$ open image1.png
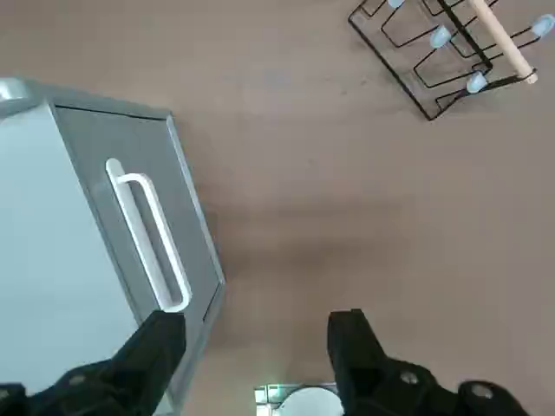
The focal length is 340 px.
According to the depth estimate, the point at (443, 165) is 609 millimeters from the camera.
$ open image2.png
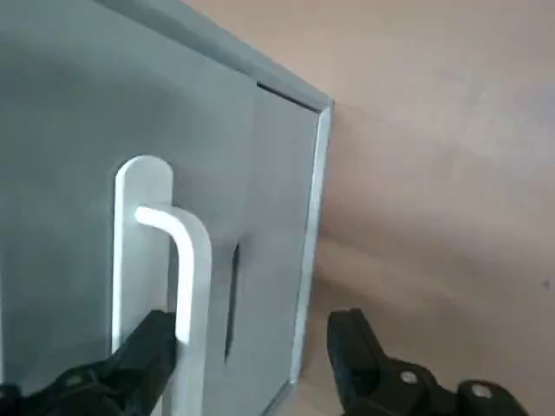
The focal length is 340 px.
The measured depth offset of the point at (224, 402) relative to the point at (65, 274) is 134 millimeters.
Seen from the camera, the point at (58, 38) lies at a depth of 111 millimeters.
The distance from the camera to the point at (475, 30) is 298 millimeters.
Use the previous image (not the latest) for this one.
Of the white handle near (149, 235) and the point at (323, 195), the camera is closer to the white handle near (149, 235).
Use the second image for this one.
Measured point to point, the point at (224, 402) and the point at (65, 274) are 188 millimeters apart.
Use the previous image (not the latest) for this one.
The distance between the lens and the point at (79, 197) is 297 millimeters.
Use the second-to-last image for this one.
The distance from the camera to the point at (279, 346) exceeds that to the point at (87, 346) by 364 millimeters.
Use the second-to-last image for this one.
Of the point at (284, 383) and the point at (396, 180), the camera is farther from the point at (284, 383).
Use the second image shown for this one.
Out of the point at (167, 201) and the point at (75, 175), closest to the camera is the point at (75, 175).
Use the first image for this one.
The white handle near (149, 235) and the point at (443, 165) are 513 millimeters apart.
